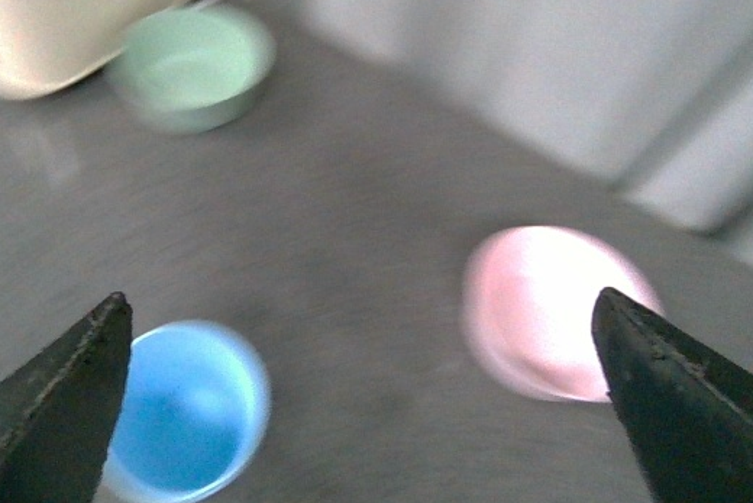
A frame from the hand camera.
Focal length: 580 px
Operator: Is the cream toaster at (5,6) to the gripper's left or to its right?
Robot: left
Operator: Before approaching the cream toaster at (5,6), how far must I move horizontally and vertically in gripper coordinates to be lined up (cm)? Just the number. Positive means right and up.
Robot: -24.1, -3.5
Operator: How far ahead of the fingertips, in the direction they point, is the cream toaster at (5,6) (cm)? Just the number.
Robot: 36.1
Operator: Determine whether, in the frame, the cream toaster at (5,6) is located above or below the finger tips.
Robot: above
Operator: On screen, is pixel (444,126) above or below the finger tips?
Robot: above
